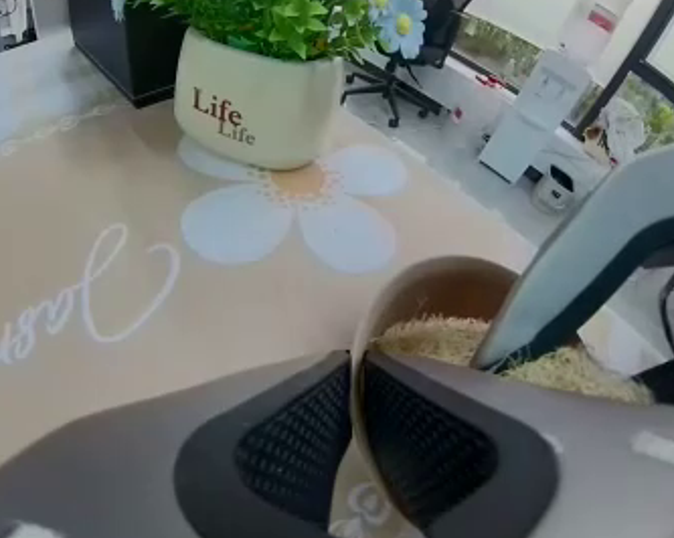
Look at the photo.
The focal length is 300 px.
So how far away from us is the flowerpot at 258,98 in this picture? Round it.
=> Approx. 16 cm
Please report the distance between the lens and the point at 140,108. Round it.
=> Approx. 21 cm
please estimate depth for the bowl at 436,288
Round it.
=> Approx. 14 cm
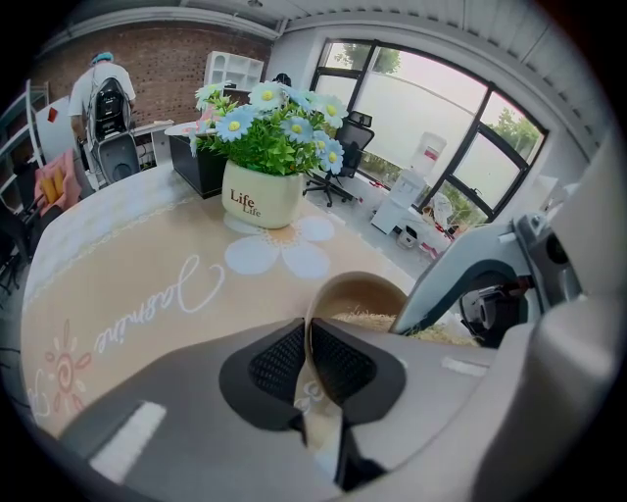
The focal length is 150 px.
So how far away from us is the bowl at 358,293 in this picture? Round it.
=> Approx. 14 cm
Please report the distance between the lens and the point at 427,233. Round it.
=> Approx. 170 cm
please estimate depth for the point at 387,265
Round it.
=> Approx. 23 cm
